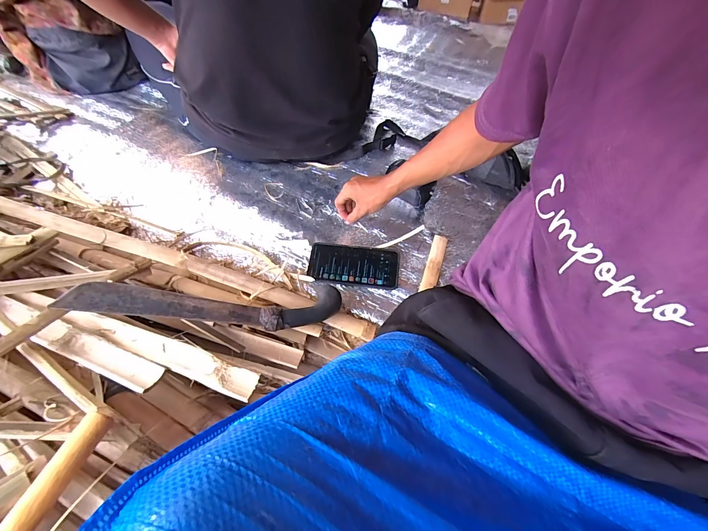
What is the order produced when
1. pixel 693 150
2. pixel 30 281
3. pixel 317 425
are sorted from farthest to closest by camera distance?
pixel 30 281, pixel 317 425, pixel 693 150

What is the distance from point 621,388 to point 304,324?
379mm

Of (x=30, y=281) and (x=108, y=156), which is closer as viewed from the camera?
(x=30, y=281)

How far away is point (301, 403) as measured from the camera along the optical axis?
9.79 inches

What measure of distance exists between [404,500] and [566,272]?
0.670 ft

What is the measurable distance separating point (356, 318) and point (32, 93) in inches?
44.72

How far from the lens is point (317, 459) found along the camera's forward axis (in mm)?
210

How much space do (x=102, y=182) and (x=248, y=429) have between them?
2.434 ft

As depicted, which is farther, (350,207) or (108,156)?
(108,156)

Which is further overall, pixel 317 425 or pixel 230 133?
pixel 230 133

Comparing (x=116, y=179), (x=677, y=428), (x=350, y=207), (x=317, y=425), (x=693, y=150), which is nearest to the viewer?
(x=693, y=150)

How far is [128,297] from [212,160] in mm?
436

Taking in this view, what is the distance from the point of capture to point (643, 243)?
0.178 meters

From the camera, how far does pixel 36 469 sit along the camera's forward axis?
10.87 inches

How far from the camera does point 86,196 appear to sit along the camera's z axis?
66.8cm

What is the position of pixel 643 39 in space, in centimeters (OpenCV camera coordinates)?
(13.6, -10.6, 14.3)

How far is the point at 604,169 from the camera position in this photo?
181 mm

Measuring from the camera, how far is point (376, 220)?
66.7 cm

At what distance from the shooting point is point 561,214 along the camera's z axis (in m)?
0.223

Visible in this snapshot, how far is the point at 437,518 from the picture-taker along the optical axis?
7.90 inches

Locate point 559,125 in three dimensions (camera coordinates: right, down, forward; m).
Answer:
(0.131, -0.090, 0.196)

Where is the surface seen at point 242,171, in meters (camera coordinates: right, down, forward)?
(-0.265, -0.224, 0.727)

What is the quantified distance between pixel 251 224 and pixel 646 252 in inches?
24.00
